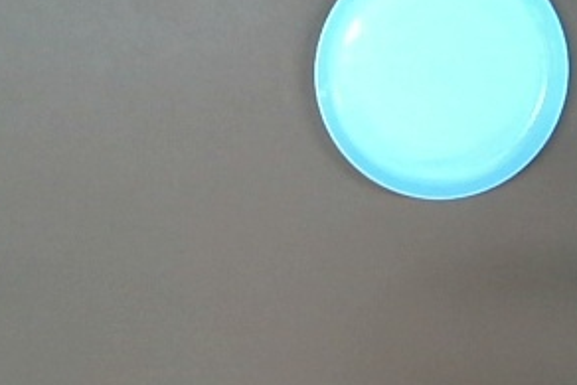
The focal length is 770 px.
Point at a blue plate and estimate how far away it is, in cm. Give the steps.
Pixel: (443, 48)
Opposite edges: (315, 72), (568, 72)
Span in pixels = 568 - 315 = 253 px
True span ≈ 18.7 cm
Distance from the camera = focal length · true span / span in pixels = 770 · 18.7 / 253 = 56.9 cm
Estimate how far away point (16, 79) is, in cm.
60.3
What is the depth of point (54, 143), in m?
0.612
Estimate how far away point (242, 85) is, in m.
0.593
